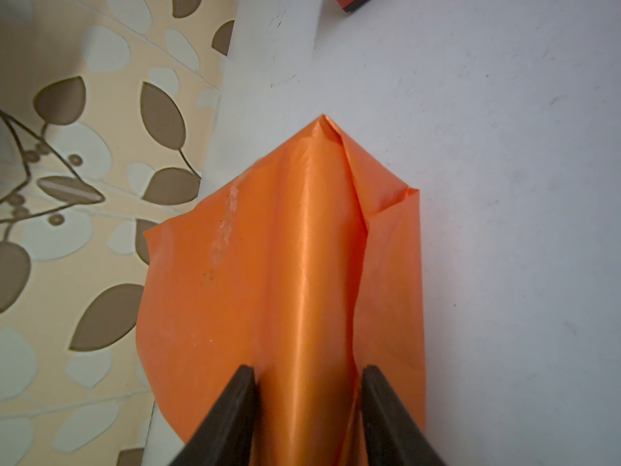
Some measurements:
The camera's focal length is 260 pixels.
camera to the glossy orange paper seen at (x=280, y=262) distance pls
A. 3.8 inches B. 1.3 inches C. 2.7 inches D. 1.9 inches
A. 3.8 inches
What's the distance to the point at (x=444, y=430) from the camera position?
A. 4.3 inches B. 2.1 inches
A. 4.3 inches
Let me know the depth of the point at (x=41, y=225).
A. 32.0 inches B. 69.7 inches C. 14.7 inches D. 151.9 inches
C. 14.7 inches
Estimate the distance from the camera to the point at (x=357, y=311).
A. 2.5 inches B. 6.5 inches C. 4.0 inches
C. 4.0 inches
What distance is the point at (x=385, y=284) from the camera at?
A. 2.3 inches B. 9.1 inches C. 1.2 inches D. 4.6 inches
D. 4.6 inches
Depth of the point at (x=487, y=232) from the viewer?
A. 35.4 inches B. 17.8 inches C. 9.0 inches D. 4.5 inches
D. 4.5 inches
